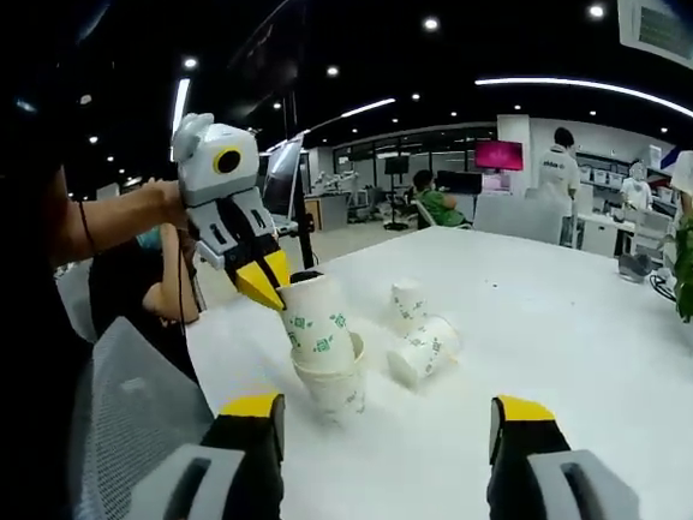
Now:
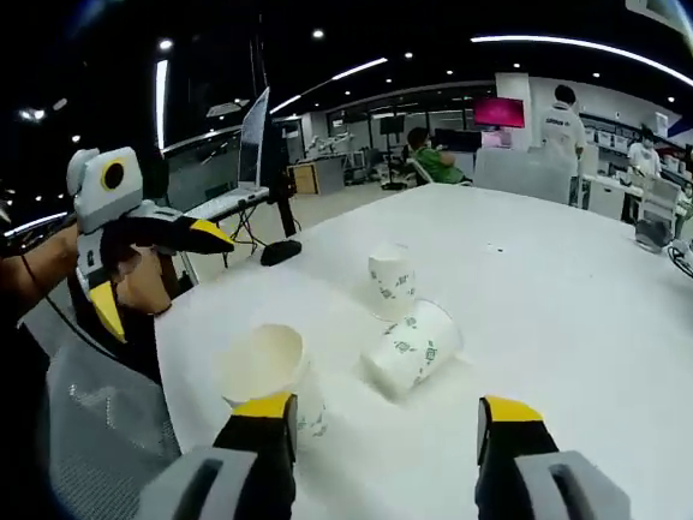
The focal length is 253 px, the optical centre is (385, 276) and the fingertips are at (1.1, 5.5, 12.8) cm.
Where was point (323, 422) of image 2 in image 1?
[357, 402]
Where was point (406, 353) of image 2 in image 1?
[419, 346]
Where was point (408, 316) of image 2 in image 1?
[420, 326]
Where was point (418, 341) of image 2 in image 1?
[426, 338]
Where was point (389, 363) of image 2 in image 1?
[410, 354]
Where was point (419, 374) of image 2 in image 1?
[430, 362]
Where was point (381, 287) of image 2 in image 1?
[401, 310]
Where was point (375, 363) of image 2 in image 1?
[400, 355]
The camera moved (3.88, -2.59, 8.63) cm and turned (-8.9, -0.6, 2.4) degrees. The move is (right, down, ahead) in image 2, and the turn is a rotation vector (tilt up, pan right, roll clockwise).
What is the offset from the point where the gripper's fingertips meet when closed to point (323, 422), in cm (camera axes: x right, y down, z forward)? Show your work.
Same point in image 1: (357, 402)
Lens distortion: too large to triangulate
Depth ≈ 18.9 cm
Right of the camera ≈ -5.4 cm
Down from the camera ≈ 12.7 cm
Offset = (right, down, depth) - fingertips = (-5.4, 12.7, 18.9) - (1.1, 5.5, 12.8) = (-6.5, 7.2, 6.1) cm
Is that point where the fingertips would close? no
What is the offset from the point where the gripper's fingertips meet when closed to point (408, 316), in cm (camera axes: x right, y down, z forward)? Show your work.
Same point in image 1: (420, 326)
Lens distortion: small
With the camera's turn undone = (420, 326) rotated by (8.9, 0.6, -2.4) degrees = (423, 285)
Disparity in y = 285 - 316 = -31 px
Pixels from centre = 285 - 276 = 9 px
Depth = (focal length · move down - pixels from centre · move ahead) / disparity = (253 · (-2.59) - 9 · 8.63) / (-31) = (-655.27 - 77.67) / (-31) = -732.94 / (-31) = 23.6 cm
Right of the camera = (x - centre x) · depth / focal length = (408 - 385) · 23.6 / 253 = 2.1 cm
Down from the camera = (y - centre y) · depth / focal length = (316 - 276) · 23.6 / 253 = 3.7 cm
Offset = (right, down, depth) - fingertips = (2.1, 3.7, 23.6) - (1.1, 5.5, 12.8) = (1.0, -1.8, 10.8) cm
Is that point where the fingertips would close? no
